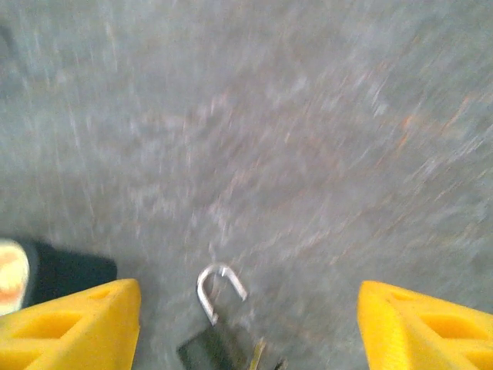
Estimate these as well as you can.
how far should the hand go to the side and up or down to be in front of the padlock seen at (x=214, y=350)
a. left: 2 cm, down: 9 cm b. right: 2 cm, down: 9 cm c. right: 2 cm, up: 9 cm d. left: 2 cm, up: 9 cm
Answer:
a.
From the fingertips, how far forward (along the gripper axis) is the padlock seen at (x=214, y=350)?
a. 2 cm b. 4 cm
Answer:
b.
